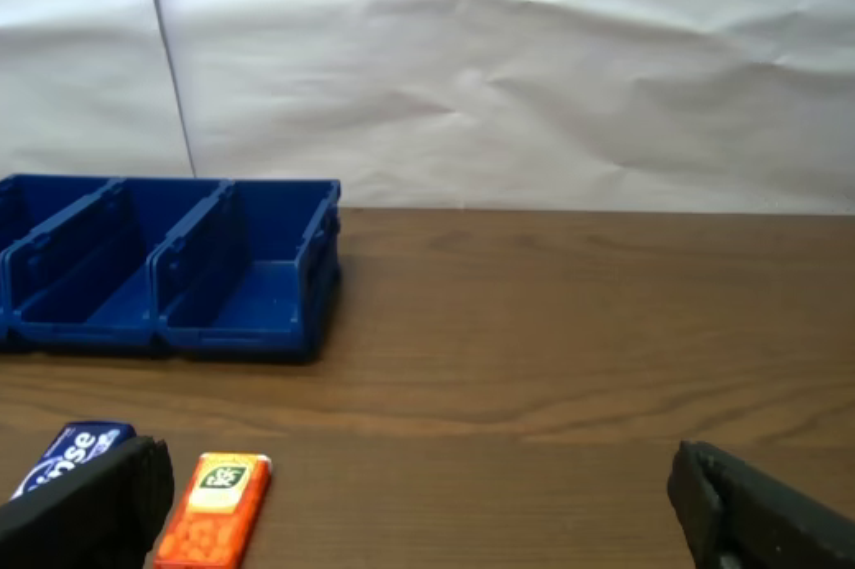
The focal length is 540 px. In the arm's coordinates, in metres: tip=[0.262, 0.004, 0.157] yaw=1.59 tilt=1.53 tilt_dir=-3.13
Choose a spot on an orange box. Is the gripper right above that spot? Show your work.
Orange box: at (217, 504)
Where the gripper would land: below the image
Offset right in the image ~ -0.104 m
Offset up in the image ~ 0.098 m
Image right, in the arm's axes = (cos(yaw), sin(yaw)) = (cos(1.59), sin(1.59)) = (-0.019, 1.000)
Image up, in the arm's axes = (-sin(yaw), cos(yaw)) = (-1.000, -0.019)
Move = offset right * image right + offset up * image up = -0.104 * (-0.019, 1.000) + 0.098 * (-1.000, -0.019) = (-0.096, -0.106) m
Goal = tip + move = (0.262, 0.004) + (-0.096, -0.106) = (0.166, -0.102) m
Length of the move = sqrt((-0.096)**2 + (-0.106)**2) = 0.143 m
Lined up (within 0.02 m)? 0.143 >= 0.02, so no
